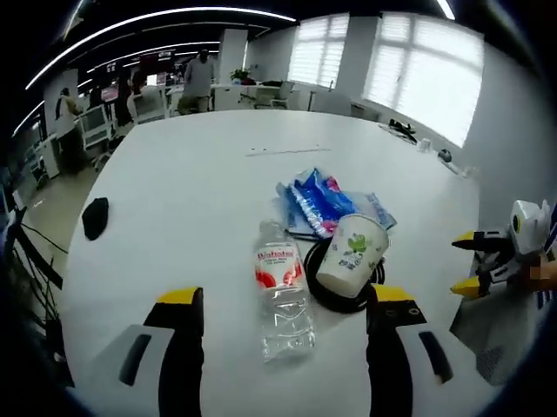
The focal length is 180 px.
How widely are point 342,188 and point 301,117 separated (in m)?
0.667

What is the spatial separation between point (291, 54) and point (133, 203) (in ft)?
16.715

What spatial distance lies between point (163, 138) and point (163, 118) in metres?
1.801

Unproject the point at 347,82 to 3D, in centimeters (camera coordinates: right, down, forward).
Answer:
(108.4, -216.0, 253.0)

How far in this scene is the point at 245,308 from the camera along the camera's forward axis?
18.2 centimetres

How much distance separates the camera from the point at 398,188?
0.464m

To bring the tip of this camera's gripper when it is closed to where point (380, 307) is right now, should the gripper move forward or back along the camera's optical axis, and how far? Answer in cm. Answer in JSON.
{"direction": "back", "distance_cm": 5.3}

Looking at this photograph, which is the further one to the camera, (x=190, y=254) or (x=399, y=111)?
(x=399, y=111)

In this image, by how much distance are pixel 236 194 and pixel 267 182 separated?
0.073m

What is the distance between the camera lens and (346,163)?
0.519m

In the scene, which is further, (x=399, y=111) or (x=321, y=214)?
(x=399, y=111)

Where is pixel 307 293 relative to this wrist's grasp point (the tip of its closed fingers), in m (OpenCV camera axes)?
(0.024, 0.030, 0.035)

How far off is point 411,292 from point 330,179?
26.5 centimetres

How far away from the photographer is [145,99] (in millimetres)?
1376

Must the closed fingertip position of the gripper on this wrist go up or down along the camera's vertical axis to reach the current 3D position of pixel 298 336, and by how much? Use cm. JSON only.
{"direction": "down", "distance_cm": 6.0}

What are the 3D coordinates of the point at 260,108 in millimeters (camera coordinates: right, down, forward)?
(-414, -1683, 2787)

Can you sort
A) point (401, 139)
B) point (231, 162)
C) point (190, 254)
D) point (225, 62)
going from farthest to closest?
1. point (225, 62)
2. point (401, 139)
3. point (231, 162)
4. point (190, 254)

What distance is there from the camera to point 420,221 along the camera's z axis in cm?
35.7

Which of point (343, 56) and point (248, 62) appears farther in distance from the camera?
point (248, 62)

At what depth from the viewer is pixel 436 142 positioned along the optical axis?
1577 mm

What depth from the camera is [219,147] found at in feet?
1.584

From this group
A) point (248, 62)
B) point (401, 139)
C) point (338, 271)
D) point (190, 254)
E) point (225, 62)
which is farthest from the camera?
point (248, 62)

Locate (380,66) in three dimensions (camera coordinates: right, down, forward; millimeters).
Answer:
(1436, -2120, 1873)

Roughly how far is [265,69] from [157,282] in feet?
20.655

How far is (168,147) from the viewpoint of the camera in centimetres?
45.7

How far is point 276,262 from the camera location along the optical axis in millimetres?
174

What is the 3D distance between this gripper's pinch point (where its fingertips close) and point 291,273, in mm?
45
